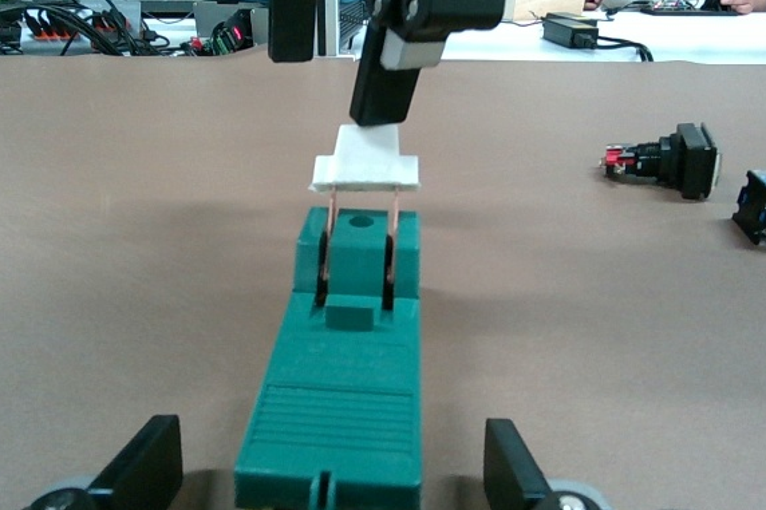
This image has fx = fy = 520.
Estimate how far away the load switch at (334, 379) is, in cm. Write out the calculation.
True span ≈ 4.2 cm
Edge pixels: (264, 375), (419, 385)
Span in pixels = sqrt((419 - 264)^2 + (385 - 375)^2) = 155 px
Distance = focal length * true span / span in pixels = 520 * 4.2 / 155 = 14.1 cm
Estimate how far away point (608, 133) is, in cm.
42.2
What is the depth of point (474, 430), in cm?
16.5
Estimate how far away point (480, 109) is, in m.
0.48
